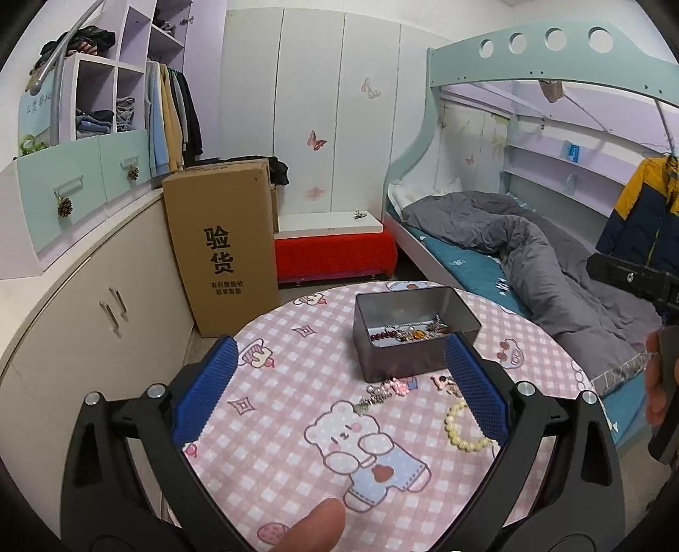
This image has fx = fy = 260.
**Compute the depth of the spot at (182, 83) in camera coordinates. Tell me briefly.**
Roughly 96 cm.

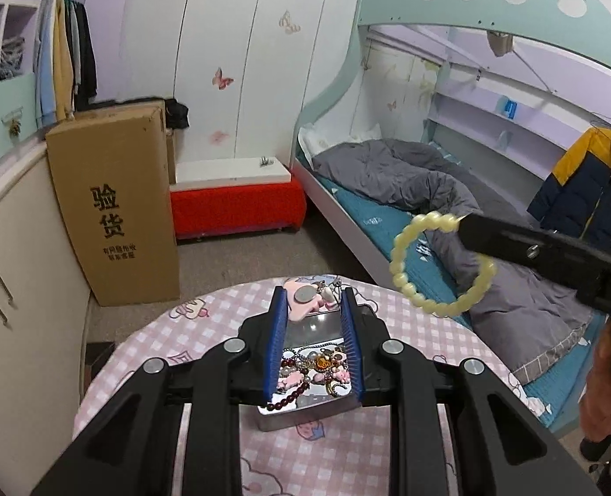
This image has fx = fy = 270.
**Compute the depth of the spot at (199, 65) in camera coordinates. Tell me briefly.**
Roughly 114 cm.

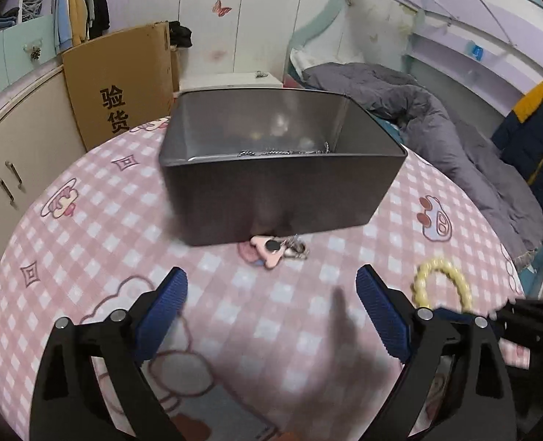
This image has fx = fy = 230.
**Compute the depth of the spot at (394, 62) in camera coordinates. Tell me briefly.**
Roughly 145 cm.

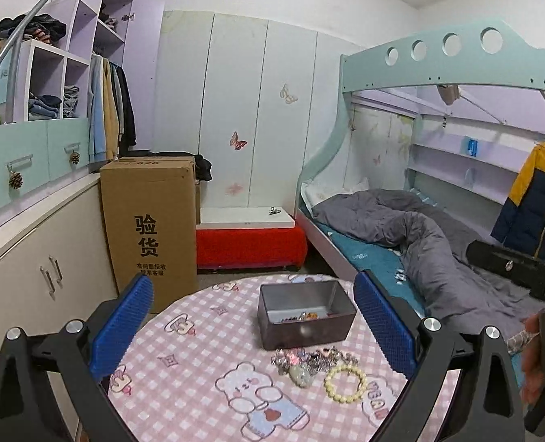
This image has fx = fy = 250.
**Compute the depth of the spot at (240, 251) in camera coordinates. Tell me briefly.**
Roughly 163 cm.

